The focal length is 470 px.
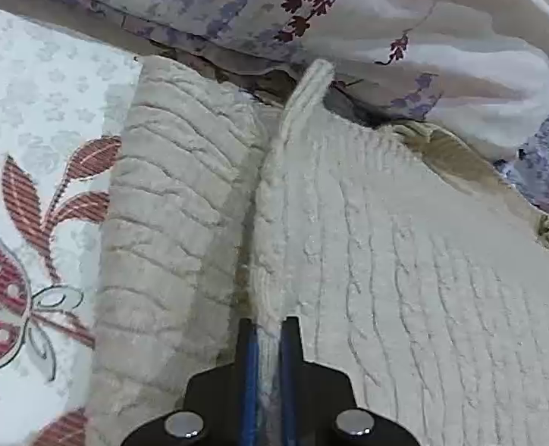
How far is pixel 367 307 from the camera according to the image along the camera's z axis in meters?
0.173

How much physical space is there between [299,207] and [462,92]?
134 mm

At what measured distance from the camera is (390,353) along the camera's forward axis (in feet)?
0.545

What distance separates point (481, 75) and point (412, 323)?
0.487 feet

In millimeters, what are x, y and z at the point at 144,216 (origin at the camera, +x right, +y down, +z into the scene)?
(-41, -2, 142)

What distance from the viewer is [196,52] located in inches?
8.80

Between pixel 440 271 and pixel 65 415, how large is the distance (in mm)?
176

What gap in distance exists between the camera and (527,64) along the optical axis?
245 mm

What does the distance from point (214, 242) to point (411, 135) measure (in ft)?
0.516

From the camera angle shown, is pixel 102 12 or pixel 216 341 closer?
pixel 216 341

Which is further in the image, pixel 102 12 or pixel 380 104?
pixel 380 104

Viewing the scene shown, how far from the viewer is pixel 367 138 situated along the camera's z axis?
0.809 feet

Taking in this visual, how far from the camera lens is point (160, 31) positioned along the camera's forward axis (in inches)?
8.37

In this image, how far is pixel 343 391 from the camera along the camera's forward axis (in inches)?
3.54

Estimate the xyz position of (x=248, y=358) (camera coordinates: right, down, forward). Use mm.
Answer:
(-6, 30, 101)

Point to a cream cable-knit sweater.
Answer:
[439, 301]

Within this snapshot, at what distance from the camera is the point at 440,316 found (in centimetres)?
19.6

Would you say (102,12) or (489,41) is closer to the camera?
(102,12)
